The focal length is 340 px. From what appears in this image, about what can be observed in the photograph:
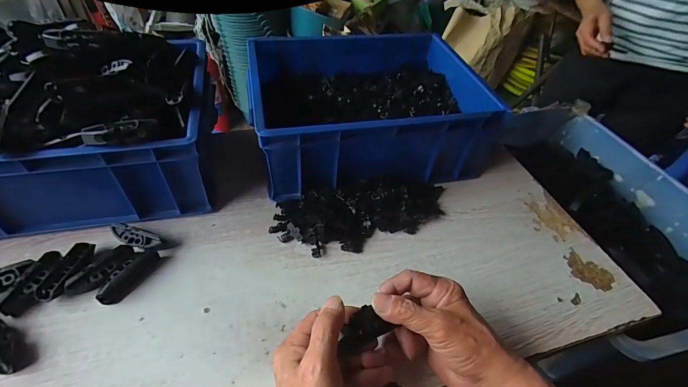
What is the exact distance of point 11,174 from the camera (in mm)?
350

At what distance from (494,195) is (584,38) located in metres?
0.471

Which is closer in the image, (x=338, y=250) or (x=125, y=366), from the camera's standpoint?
(x=125, y=366)

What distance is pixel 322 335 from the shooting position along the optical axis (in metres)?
0.269

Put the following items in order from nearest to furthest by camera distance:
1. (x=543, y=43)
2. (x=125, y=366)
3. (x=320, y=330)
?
(x=320, y=330), (x=125, y=366), (x=543, y=43)

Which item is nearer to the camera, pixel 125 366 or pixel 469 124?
pixel 125 366

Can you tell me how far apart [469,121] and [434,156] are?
0.069m

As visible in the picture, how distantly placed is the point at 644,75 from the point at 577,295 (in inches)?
25.44

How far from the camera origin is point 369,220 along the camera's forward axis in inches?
18.07

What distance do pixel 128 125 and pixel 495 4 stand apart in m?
1.612

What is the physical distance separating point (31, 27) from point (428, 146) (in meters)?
0.499

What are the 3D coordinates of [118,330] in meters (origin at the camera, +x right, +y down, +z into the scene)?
(-0.232, 0.141, 0.351)

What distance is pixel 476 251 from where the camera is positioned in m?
0.453

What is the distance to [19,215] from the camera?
0.405 m

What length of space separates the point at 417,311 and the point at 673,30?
2.818 feet

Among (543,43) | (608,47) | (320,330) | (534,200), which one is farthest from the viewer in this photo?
(543,43)

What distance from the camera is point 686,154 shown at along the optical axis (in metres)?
1.307

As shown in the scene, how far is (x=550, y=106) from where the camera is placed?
0.778 m

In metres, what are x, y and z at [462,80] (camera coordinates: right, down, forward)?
(0.186, -0.177, 0.536)

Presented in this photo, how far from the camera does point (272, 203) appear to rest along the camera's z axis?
0.478m

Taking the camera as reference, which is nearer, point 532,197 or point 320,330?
point 320,330

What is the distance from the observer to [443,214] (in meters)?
0.490

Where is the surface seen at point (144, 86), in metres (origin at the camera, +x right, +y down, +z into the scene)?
(-0.238, -0.128, 0.407)
